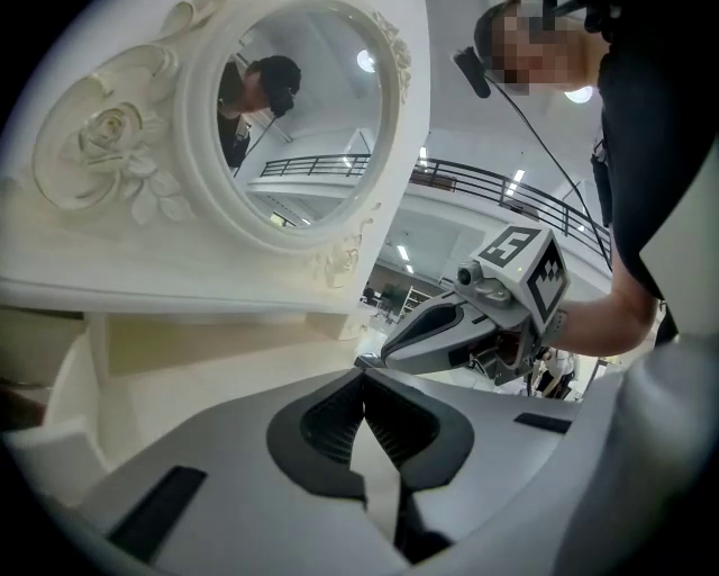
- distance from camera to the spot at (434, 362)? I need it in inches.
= 5
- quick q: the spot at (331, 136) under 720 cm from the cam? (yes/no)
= yes
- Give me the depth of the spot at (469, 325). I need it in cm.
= 13
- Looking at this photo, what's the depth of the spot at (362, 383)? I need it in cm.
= 10
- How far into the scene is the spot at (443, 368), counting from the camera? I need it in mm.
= 132
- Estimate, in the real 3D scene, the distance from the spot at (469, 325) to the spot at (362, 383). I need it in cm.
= 10
